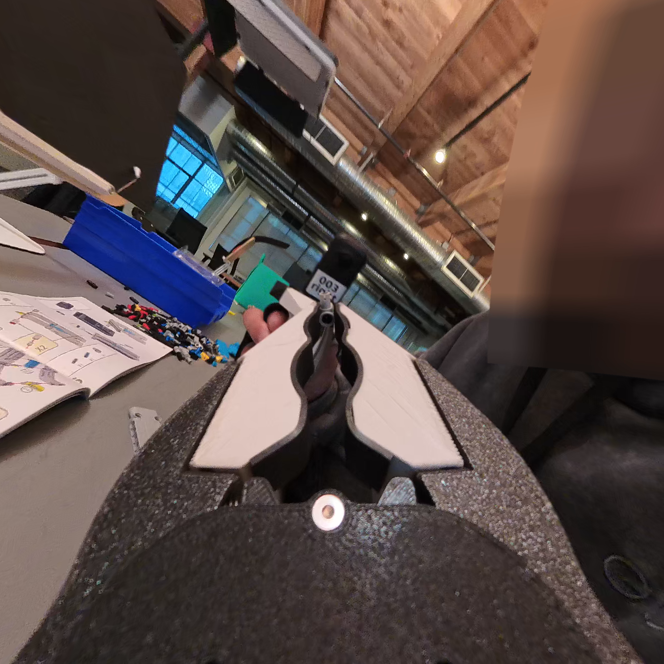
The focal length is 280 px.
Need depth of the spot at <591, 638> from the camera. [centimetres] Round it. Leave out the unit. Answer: 4
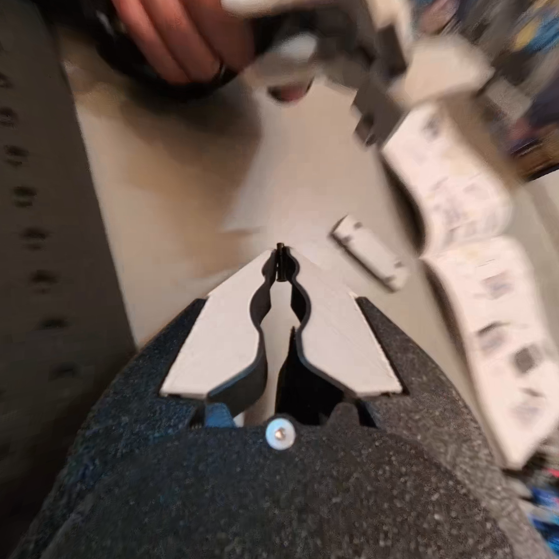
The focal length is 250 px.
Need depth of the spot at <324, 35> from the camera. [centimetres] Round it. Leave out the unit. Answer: 11
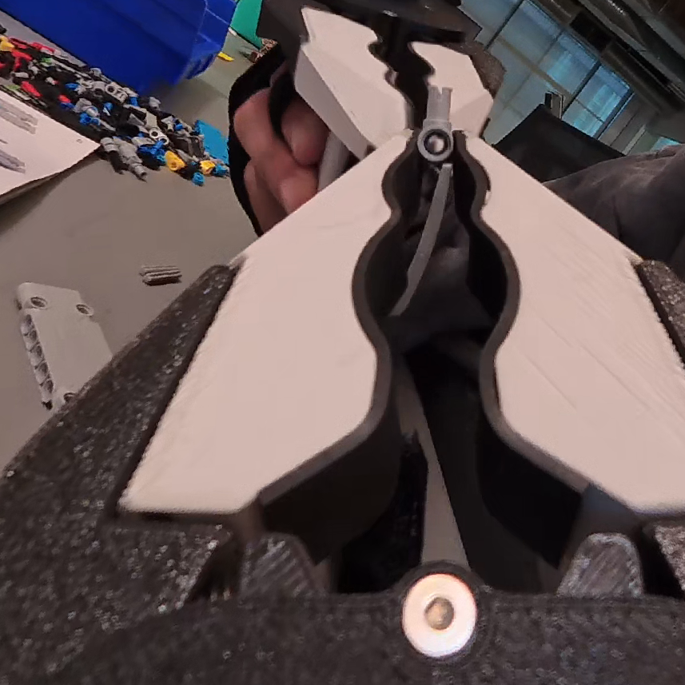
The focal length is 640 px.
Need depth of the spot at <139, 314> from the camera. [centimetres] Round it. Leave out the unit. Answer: 30
